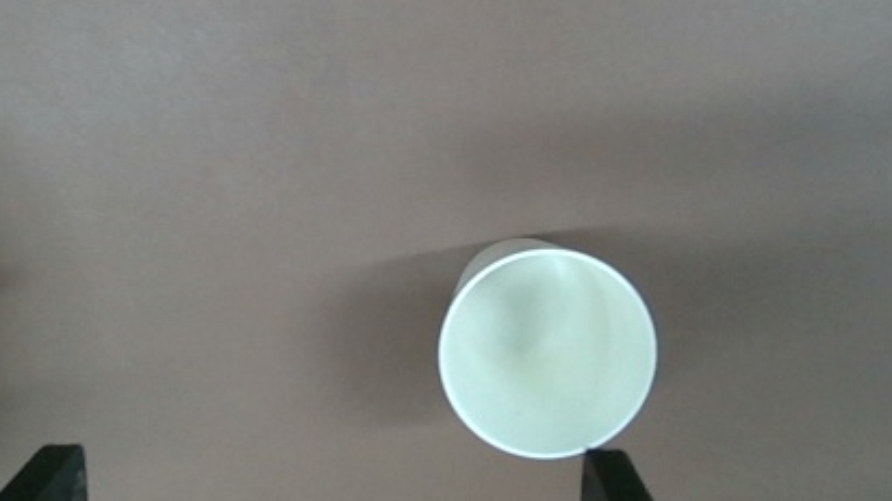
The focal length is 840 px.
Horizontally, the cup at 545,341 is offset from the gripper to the right.
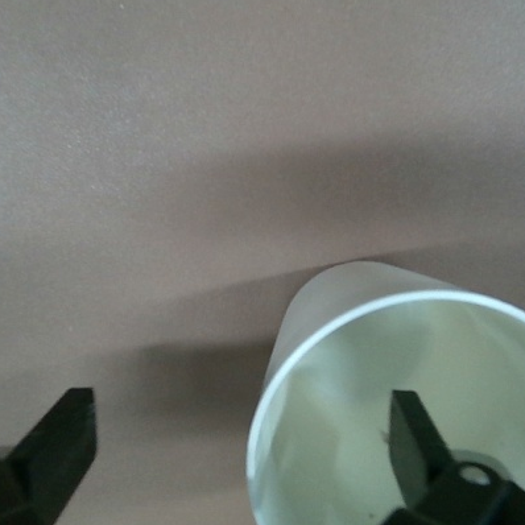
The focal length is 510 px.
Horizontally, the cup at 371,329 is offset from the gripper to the right.
